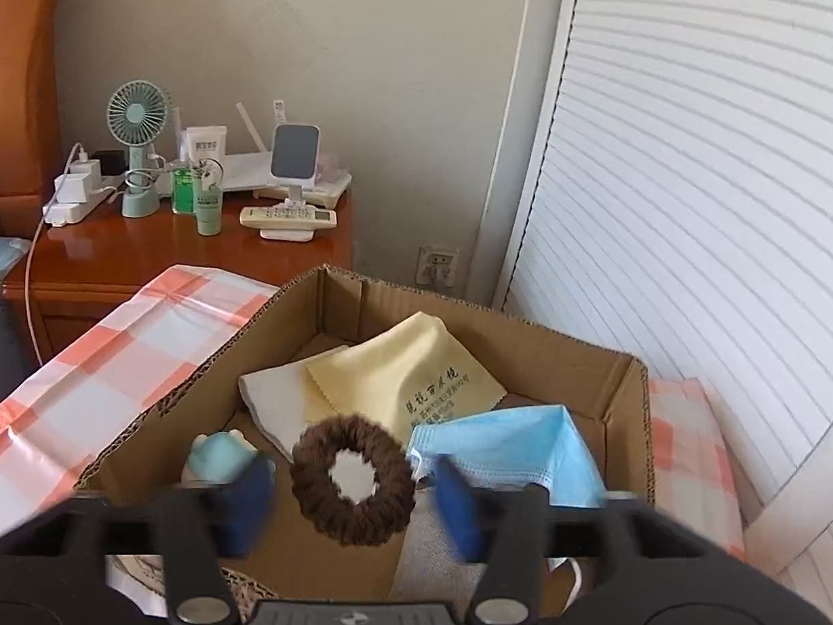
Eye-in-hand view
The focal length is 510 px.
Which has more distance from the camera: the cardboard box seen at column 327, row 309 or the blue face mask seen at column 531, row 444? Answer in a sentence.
For the blue face mask seen at column 531, row 444 versus the cardboard box seen at column 327, row 309, the deeper object is the cardboard box.
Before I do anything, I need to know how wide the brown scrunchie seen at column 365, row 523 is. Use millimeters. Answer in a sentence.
The physical width of the brown scrunchie seen at column 365, row 523 comes out to 32 mm.
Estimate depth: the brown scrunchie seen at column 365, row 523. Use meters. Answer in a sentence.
Measured from the camera, the brown scrunchie seen at column 365, row 523 is 0.125 m away.
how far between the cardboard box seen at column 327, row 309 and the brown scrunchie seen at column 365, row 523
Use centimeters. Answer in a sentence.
The direct distance between the cardboard box seen at column 327, row 309 and the brown scrunchie seen at column 365, row 523 works out to 28.1 cm.
